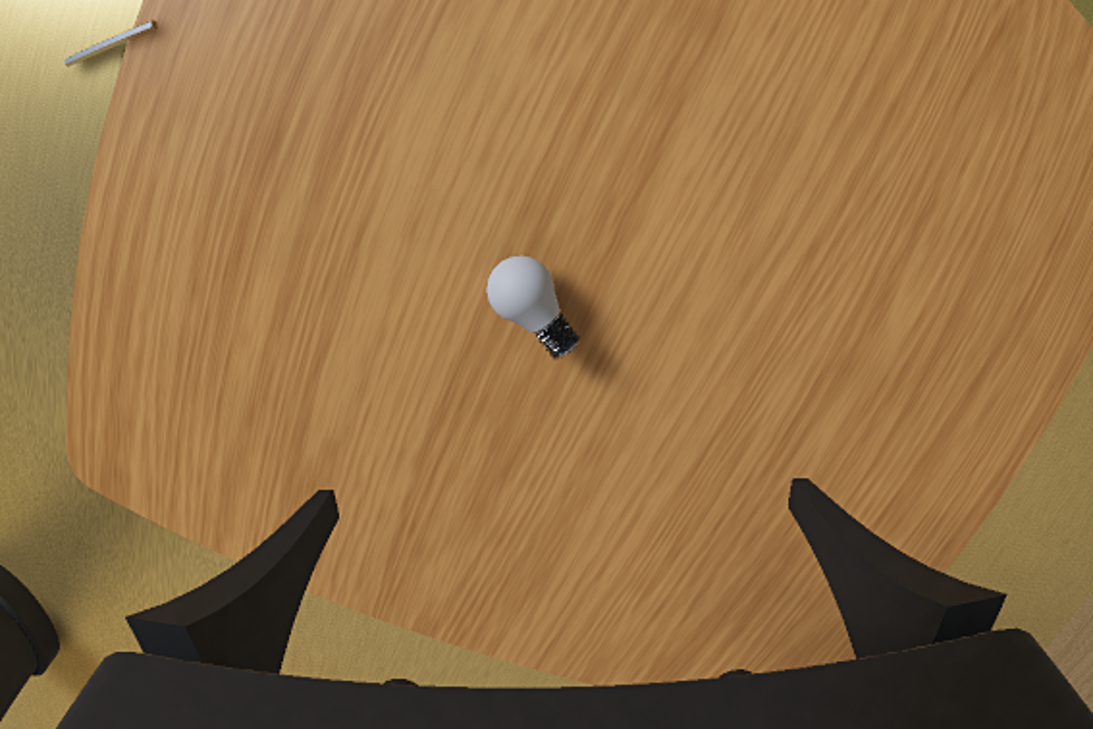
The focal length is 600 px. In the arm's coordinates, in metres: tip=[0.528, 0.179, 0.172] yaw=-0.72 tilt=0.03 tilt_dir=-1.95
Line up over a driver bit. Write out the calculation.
Driver bit: pixel (110, 43)
Going straight down, the gripper lands at: (557, 350)
Error right in the image ≈ -0.166 m
Error up in the image ≈ 0.130 m
Image right, in the arm's axes = (cos(yaw), sin(yaw)) = (cos(-0.72), sin(-0.72)) = (0.752, -0.659)
Image up, in the arm's axes = (-sin(yaw), cos(yaw)) = (0.659, 0.752)
Move = error right * image right + error up * image up = -0.166 * (0.752, -0.659) + 0.130 * (0.659, 0.752) = (-0.039, 0.207) m
Target = tip + move = (0.528, 0.179) + (-0.039, 0.207) = (0.489, 0.386) m
Length of the move = sqrt((-0.039)^2 + 0.207^2) = 0.211 m
Lined up before the move (within 0.02 m)? 0.211 >= 0.02, so no
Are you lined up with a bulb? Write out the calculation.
Bulb: pixel (531, 303)
Going straight down, the gripper lands at: (557, 350)
Error right in the image ≈ -0.007 m
Error up in the image ≈ 0.017 m
Image right, in the arm's axes = (cos(yaw), sin(yaw)) = (cos(-0.72), sin(-0.72)) = (0.752, -0.659)
Image up, in the arm's axes = (-sin(yaw), cos(yaw)) = (0.659, 0.752)
Move = error right * image right + error up * image up = -0.007 * (0.752, -0.659) + 0.017 * (0.659, 0.752) = (0.006, 0.017) m
Target = tip + move = (0.528, 0.179) + (0.006, 0.017) = (0.534, 0.196) m
Length of the move = sqrt(0.006^2 + 0.017^2) = 0.018 m
Lined up (within 0.02 m)? 0.018 < 0.02, so yes
